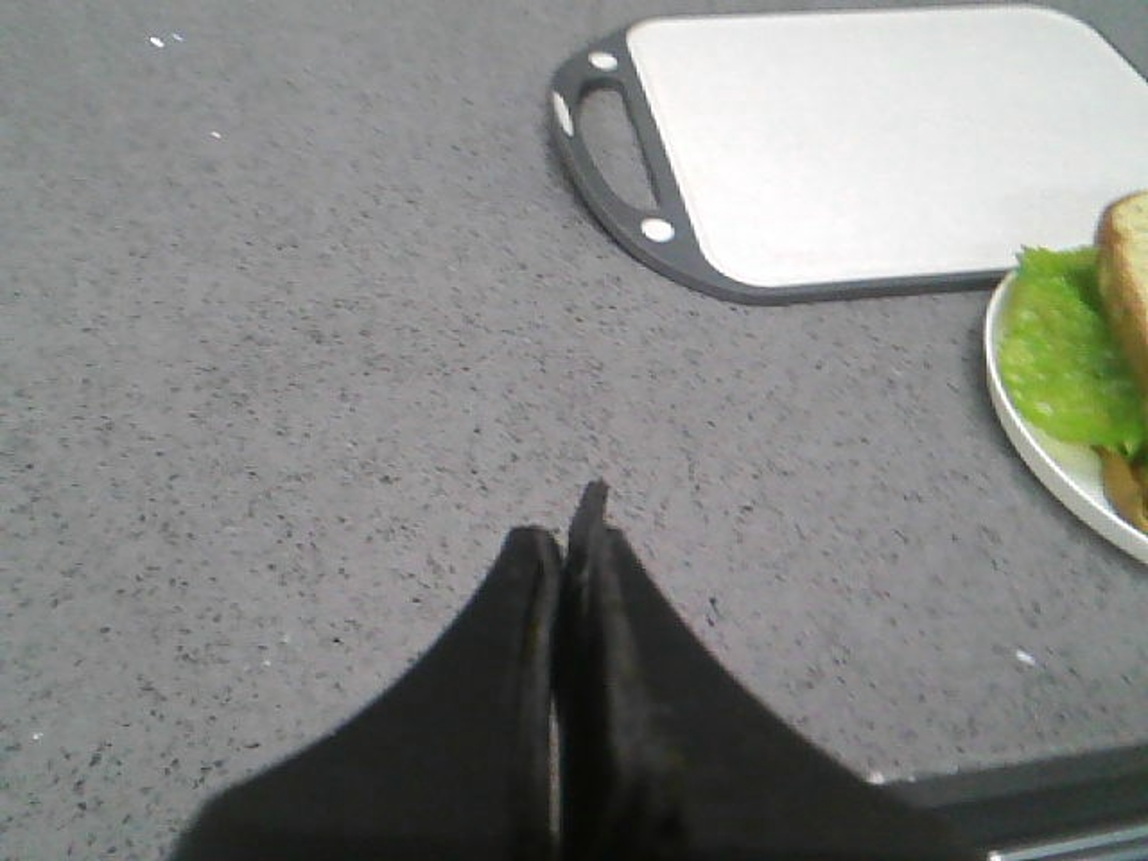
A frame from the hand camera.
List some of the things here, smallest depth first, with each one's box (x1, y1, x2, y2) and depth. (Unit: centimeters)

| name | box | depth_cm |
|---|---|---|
| white plate | [985, 274, 1148, 563] | 34.3 |
| green lettuce | [997, 248, 1146, 457] | 35.6 |
| sandwich | [997, 190, 1148, 531] | 35.6 |
| white cutting board | [583, 5, 1148, 301] | 47.2 |

